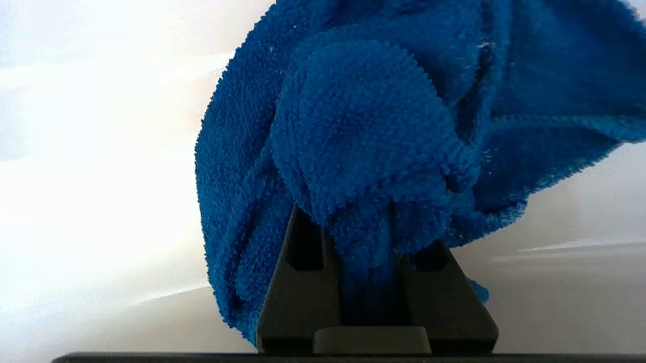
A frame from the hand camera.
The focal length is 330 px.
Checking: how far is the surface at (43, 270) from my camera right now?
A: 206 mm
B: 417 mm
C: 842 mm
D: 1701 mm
A
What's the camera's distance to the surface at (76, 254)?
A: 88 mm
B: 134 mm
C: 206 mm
C
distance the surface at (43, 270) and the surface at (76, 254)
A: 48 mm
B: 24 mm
B
